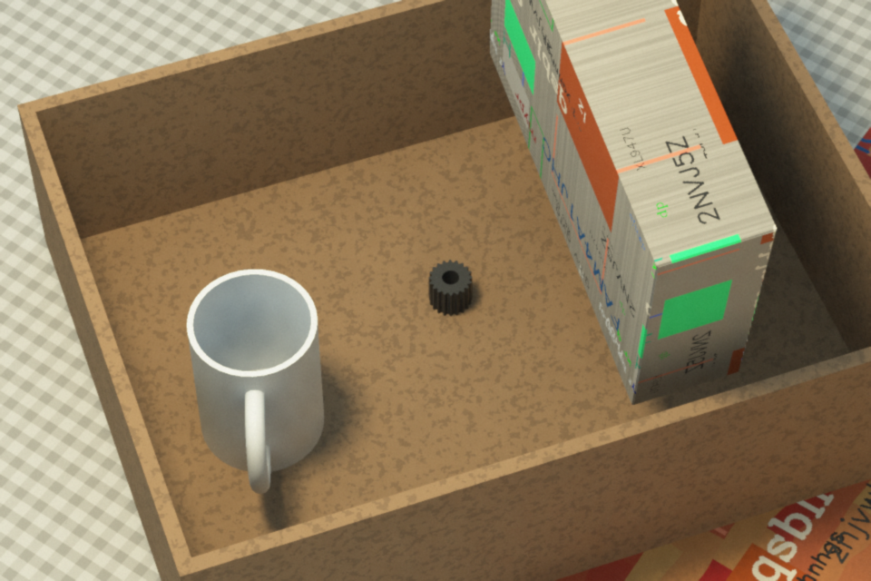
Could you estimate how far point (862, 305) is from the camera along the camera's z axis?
138.1 cm

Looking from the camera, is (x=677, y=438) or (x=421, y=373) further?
(x=421, y=373)

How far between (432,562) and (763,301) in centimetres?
27.3

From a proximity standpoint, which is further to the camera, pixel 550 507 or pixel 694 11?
pixel 694 11

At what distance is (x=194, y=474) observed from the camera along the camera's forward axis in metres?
1.376

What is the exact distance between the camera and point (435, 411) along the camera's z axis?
1398 millimetres

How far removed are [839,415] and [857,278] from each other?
9.9cm

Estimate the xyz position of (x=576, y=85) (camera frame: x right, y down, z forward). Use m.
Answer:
(0.066, -0.096, 1.222)

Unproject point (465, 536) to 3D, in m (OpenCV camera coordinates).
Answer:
(0.015, 0.120, 1.272)

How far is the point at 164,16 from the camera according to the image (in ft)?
5.137

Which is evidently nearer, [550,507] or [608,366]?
[550,507]

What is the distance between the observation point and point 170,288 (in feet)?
4.743

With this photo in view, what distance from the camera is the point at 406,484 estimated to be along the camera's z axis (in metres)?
1.372

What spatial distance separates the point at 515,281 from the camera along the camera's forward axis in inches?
56.99

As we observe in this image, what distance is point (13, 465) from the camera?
1383mm

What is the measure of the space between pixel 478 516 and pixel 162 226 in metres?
0.309

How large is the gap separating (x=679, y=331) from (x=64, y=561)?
346mm

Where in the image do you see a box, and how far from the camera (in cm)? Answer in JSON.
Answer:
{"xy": [640, 181], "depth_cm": 119.1}
